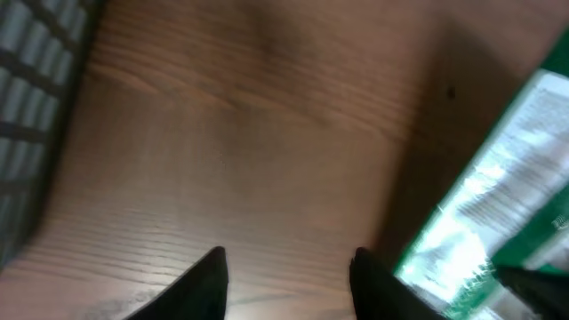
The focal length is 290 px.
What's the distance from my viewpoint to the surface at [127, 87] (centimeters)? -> About 27.3 centimetres.
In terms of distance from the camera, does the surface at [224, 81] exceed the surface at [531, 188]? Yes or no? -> Yes
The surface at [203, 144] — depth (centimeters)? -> Its depth is about 28.8 centimetres.
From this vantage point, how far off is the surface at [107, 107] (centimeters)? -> It's about 26.8 centimetres away.
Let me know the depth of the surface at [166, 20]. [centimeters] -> Around 28.5 centimetres.
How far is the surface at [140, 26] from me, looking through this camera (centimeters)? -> Maybe 27.9 centimetres.
